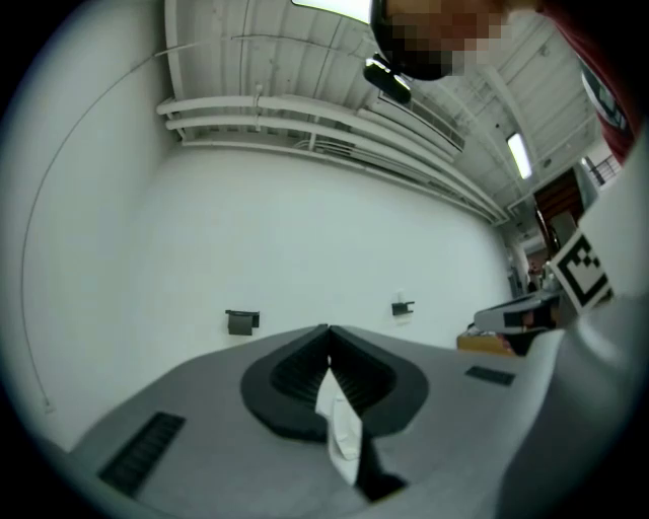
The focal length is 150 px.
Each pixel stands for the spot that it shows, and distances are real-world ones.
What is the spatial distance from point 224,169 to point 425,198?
7.710ft

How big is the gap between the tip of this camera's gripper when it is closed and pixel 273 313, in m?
0.879

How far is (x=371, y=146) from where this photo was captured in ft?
4.129

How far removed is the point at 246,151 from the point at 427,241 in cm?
210.0

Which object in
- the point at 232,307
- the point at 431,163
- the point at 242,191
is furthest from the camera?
the point at 431,163

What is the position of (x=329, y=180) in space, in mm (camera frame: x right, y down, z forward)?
(27, -752, 1367)

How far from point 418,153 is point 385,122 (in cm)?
49.9

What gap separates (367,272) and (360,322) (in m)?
0.383

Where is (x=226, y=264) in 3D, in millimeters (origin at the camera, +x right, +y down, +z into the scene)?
(-640, 31, 881)

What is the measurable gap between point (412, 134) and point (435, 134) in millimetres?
308

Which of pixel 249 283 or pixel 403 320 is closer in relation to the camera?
pixel 249 283

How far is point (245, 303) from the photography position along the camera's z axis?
2.777 ft

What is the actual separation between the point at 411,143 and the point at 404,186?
1.945 ft

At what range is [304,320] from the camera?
0.913m

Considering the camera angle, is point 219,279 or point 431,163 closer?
point 219,279

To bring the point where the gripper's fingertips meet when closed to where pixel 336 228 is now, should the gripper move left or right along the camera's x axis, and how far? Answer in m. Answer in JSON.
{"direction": "right", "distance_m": 0.072}

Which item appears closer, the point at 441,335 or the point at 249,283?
the point at 249,283

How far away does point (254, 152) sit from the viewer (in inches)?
49.12

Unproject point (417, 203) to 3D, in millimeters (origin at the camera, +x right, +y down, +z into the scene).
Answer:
(1132, -699, 1675)

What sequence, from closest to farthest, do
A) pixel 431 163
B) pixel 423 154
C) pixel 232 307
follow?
pixel 232 307 < pixel 423 154 < pixel 431 163

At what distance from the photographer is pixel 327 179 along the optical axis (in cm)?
136.6

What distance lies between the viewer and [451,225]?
1.780 m

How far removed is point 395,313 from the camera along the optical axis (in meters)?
1.085

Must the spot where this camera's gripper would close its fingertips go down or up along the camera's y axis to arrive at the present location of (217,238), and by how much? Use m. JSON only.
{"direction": "up", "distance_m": 0.194}

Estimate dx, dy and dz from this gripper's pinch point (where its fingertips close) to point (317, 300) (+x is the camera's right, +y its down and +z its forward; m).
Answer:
(-0.062, 0.217, 0.866)

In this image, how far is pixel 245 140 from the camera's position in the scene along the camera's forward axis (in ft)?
4.171

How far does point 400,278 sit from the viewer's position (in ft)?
4.001
